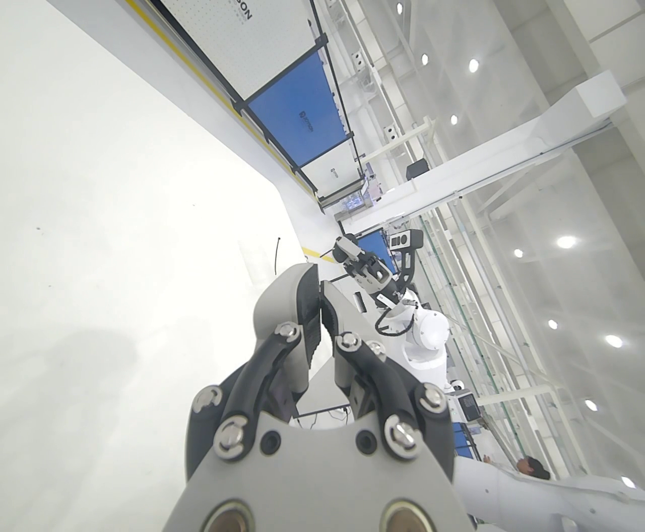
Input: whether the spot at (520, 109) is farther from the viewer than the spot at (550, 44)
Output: yep
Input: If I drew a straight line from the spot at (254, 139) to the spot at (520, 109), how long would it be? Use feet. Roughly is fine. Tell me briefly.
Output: Close to 11 feet.
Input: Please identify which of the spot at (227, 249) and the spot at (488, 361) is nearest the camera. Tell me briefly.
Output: Should be the spot at (227, 249).
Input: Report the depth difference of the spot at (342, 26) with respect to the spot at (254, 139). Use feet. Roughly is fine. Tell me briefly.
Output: My estimate is 7 feet.
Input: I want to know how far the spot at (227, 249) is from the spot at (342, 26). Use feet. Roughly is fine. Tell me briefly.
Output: Best guess: 20 feet.
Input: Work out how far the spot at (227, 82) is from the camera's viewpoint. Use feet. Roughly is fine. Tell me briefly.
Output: Its depth is about 6 feet.
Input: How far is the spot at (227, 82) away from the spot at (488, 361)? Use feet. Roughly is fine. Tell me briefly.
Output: Roughly 20 feet in a straight line.
